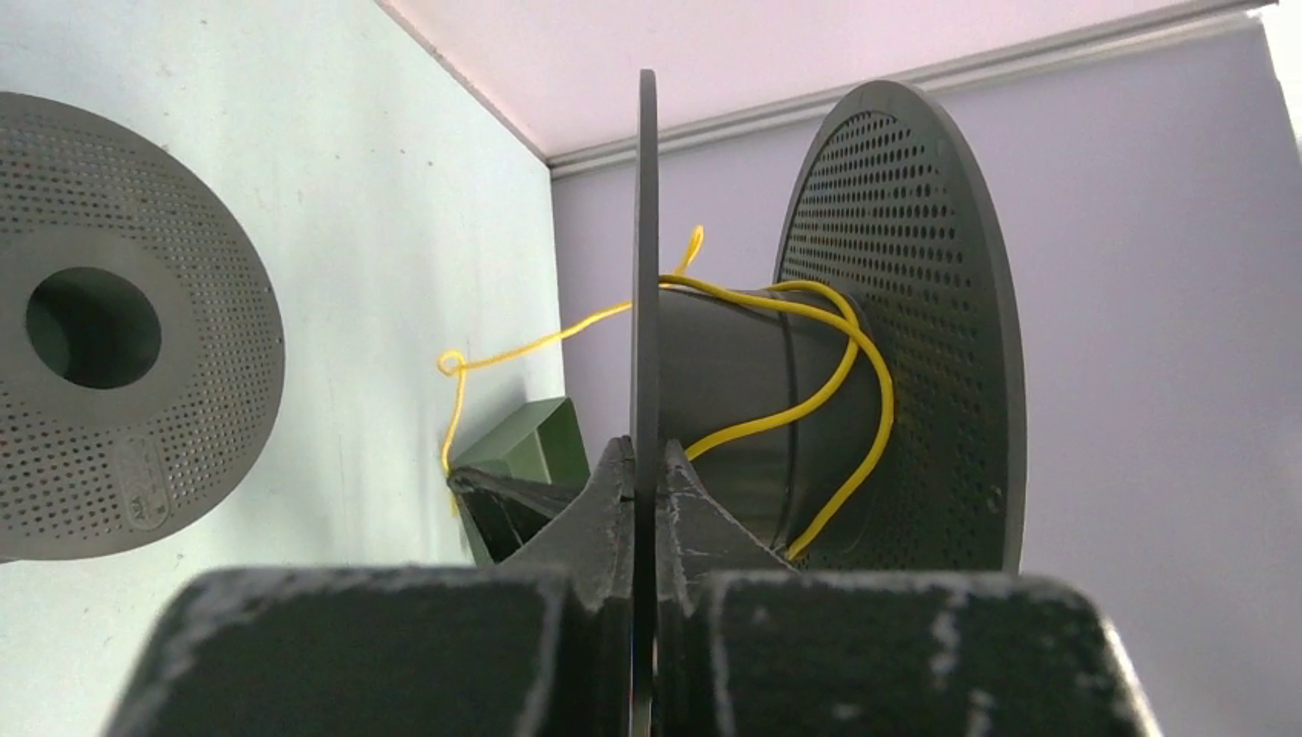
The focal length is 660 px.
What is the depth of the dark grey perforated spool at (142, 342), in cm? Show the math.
True size ≈ 19.3 cm
Endpoints: (142, 138), (142, 544)
Size in the image = 544 - 138 = 406 px
Distance = focal length · true size / size in the image = 660 · 19.3 / 406 = 31.4 cm
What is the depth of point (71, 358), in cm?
32.2
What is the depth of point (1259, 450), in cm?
74.7
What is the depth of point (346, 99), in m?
0.568
